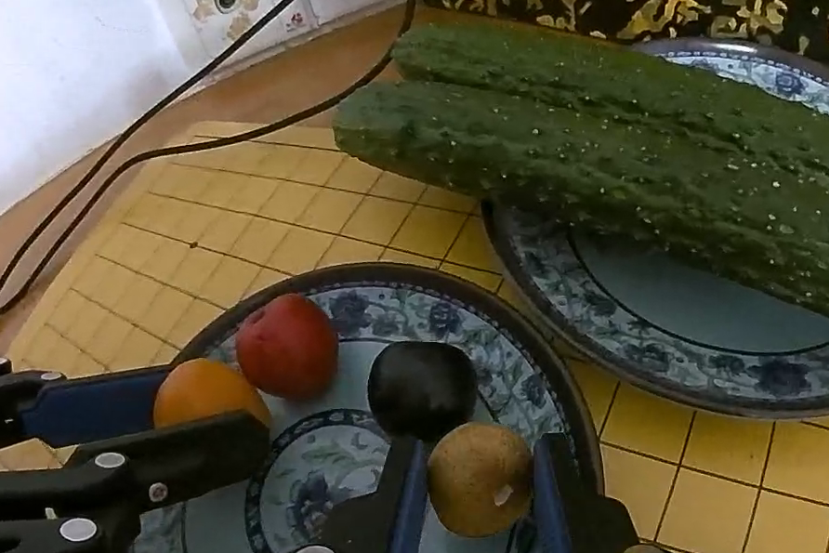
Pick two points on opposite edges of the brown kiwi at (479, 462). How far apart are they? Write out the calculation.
Real size ≈ 2.7 cm
Edges: (479, 421), (479, 538)
Size in the image = 538 − 421 = 117 px
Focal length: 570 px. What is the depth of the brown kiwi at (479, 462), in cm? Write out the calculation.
Distance = focal length × real size / size in the image = 570 × 2.7 / 117 = 13.2 cm
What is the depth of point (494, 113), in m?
0.155
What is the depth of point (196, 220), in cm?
24.2
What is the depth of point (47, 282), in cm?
25.0
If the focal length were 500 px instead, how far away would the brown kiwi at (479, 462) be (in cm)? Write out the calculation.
Distance = focal length × real size / size in the image = 500 × 2.7 / 117 = 11.5 cm
